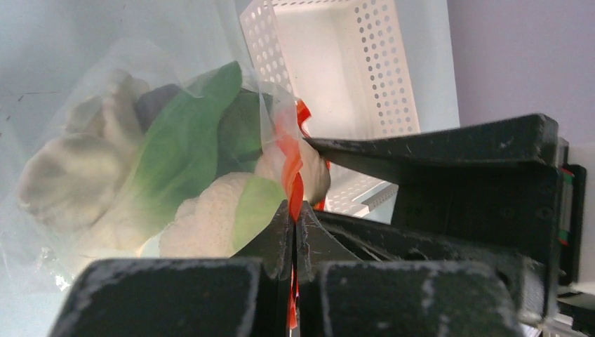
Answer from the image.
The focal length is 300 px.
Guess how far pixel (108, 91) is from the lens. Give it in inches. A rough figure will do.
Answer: 12 inches
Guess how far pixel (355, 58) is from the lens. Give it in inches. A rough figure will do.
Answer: 19 inches
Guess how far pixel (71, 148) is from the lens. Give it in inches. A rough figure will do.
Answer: 11 inches
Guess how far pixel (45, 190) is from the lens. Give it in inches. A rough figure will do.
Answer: 11 inches
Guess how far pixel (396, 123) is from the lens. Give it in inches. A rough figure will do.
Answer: 19 inches
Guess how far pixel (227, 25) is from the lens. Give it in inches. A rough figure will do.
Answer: 14 inches
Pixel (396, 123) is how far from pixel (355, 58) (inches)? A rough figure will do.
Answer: 5 inches
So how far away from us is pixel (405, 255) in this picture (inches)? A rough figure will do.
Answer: 5 inches
